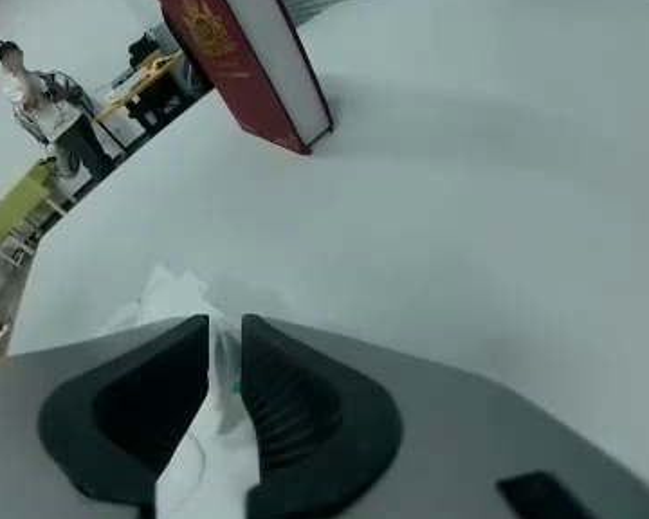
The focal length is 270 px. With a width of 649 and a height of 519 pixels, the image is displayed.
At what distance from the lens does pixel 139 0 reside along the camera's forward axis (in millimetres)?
1334

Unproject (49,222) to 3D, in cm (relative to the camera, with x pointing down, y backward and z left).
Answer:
(-27.0, -245.5, 358.8)

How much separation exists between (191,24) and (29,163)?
3718mm

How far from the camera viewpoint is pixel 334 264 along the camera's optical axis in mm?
188

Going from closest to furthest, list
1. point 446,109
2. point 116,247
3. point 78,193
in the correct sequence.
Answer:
point 446,109 < point 116,247 < point 78,193

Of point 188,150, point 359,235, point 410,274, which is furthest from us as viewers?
point 188,150

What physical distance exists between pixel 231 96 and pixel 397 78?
191 mm

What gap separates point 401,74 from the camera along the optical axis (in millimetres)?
275

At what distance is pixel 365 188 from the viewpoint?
0.212 meters

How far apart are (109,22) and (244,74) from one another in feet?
11.297

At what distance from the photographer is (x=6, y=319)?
5.339 ft

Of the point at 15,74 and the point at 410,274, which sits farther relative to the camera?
the point at 15,74

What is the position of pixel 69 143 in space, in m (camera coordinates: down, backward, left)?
(-0.782, -1.302, 1.843)

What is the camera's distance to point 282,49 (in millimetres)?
176

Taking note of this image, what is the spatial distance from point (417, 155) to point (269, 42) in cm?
14.5

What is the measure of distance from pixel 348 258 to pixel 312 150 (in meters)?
0.126

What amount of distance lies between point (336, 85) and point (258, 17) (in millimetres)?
177

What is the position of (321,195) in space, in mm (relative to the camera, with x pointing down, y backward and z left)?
(-51, -223, 1)

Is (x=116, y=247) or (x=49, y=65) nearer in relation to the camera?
(x=116, y=247)

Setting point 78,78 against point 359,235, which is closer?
point 359,235

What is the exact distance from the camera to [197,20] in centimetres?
16.6

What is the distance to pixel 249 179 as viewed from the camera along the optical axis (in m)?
0.265

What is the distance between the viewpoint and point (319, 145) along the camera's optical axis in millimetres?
256
